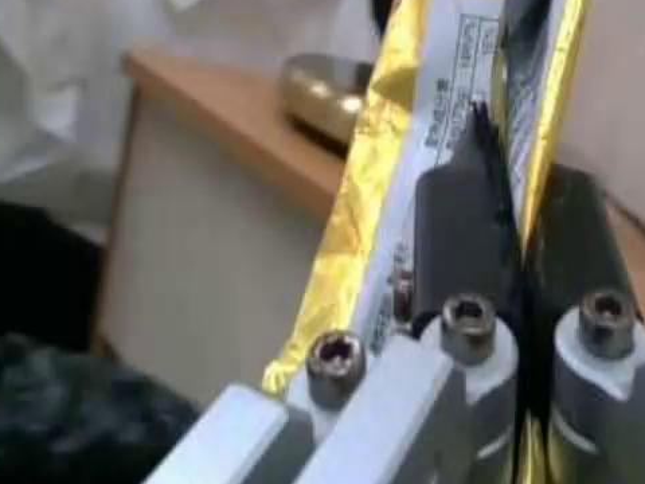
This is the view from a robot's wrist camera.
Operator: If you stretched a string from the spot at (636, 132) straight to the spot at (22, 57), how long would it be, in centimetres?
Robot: 51.7 centimetres
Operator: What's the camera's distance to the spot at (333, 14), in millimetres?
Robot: 741 millimetres
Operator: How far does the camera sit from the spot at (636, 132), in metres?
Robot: 0.602 metres
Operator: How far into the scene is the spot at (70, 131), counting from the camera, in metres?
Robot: 0.453 metres
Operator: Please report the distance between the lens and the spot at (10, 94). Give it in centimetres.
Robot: 42.0 centimetres
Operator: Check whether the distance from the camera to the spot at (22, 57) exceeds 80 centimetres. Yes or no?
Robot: no
